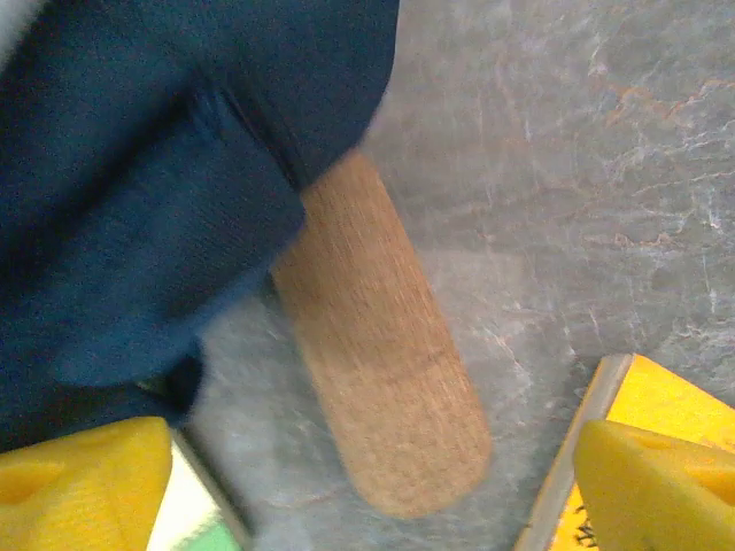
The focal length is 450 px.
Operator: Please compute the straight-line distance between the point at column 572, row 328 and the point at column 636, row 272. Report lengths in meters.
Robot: 0.045
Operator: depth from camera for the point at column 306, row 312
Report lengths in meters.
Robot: 0.184
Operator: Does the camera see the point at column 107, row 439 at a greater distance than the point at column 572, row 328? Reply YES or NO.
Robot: NO
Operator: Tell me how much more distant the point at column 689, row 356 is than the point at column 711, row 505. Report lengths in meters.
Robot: 0.153
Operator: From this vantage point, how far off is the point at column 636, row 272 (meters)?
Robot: 0.221
